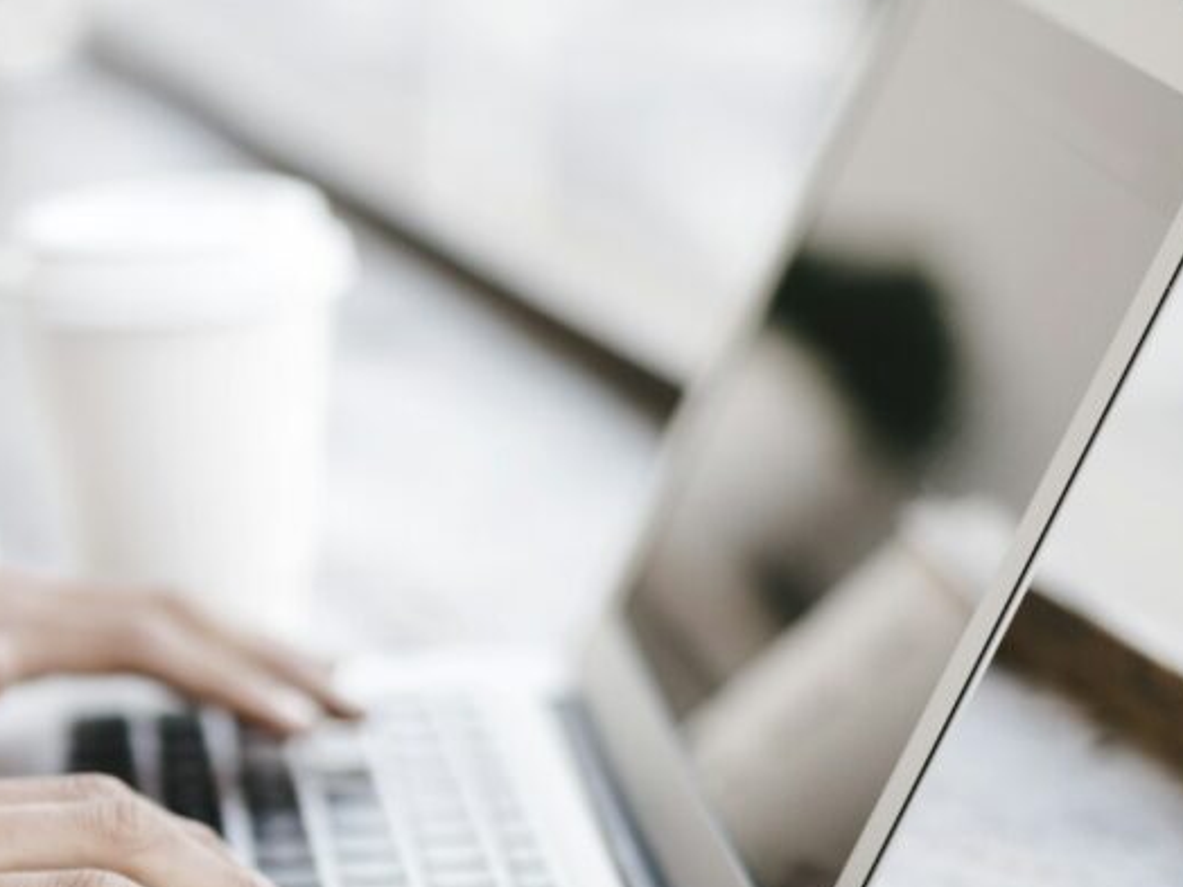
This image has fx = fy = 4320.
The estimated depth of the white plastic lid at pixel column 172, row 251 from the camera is 1.089 m.
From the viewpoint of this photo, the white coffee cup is 1.101 m away.
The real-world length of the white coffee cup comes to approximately 0.112 m.
